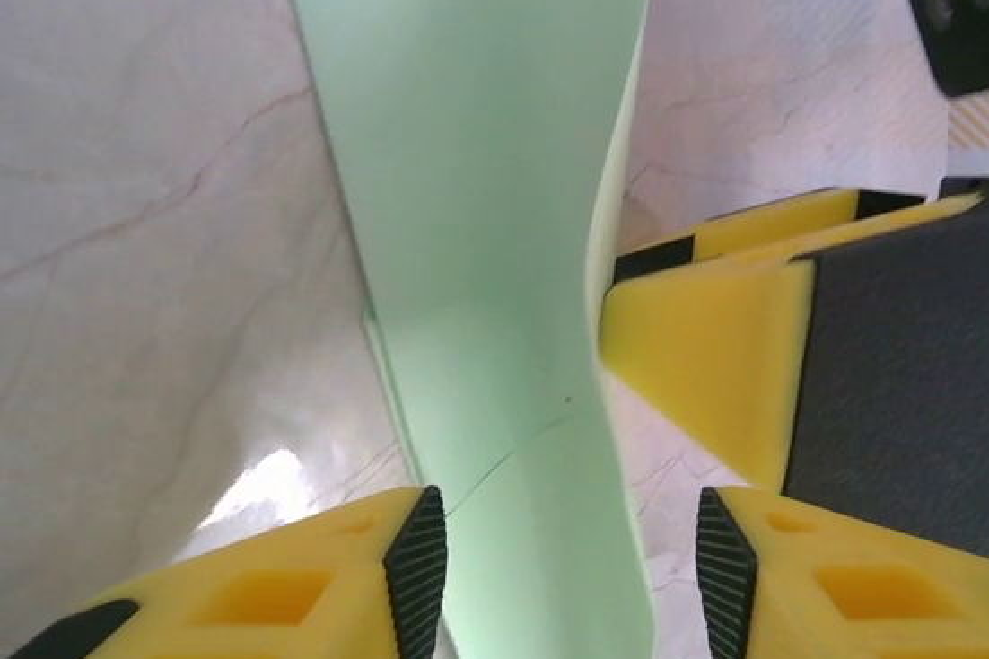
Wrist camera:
Along its own axes, the gripper should go toward the broad green sheet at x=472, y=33 by 0.02 m left and 0.05 m up.
Looking through the camera, the broad green sheet is about 0.13 m away.
